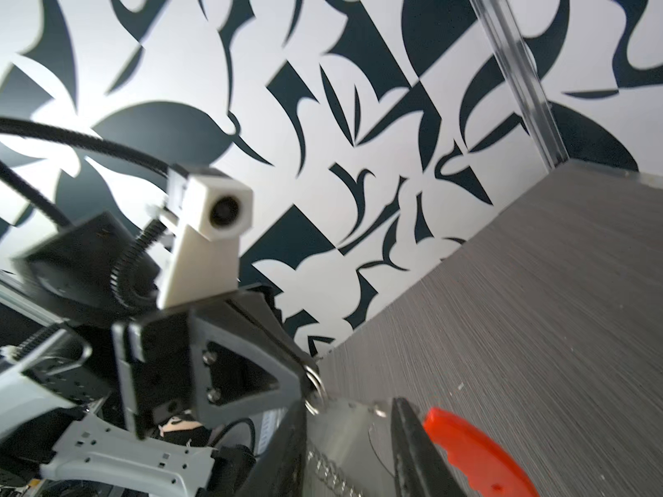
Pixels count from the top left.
The distance from the fingertips to the red grip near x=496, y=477 is 89 mm.
